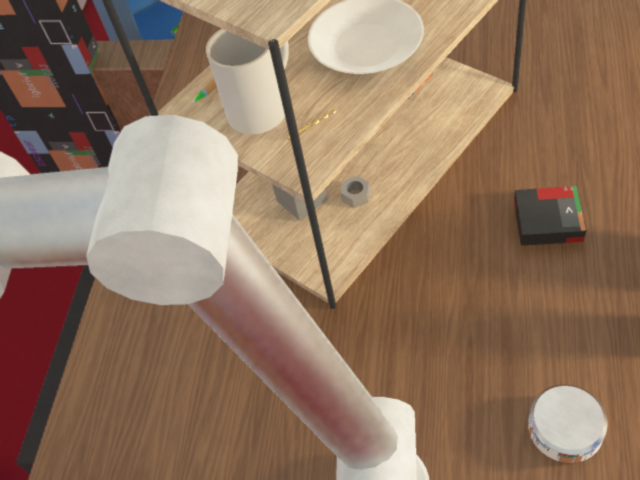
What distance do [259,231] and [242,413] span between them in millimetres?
273

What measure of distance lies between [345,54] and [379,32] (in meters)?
0.056

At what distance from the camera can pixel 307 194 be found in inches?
34.62

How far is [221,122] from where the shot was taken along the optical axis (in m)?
0.978

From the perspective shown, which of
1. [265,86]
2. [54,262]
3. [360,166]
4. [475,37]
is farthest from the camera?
[475,37]

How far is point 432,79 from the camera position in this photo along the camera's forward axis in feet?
4.227

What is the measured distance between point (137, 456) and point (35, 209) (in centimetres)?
57.6

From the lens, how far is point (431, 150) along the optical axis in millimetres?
1203

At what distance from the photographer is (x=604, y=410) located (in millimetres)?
919

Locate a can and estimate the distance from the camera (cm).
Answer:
(567, 423), 91.2 cm

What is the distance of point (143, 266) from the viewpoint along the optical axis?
0.469m

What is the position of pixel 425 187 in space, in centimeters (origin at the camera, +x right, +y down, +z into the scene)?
(15.3, -7.6, 116.4)

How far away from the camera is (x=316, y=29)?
3.362 ft

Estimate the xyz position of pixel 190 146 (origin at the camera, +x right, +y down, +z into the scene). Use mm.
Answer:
(-77, -56, 480)

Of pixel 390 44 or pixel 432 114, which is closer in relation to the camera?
pixel 390 44

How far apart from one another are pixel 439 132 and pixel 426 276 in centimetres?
25.3

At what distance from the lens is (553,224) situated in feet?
3.542

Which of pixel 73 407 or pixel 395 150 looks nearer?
pixel 73 407

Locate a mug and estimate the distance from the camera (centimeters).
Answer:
(246, 82), 89.2 centimeters
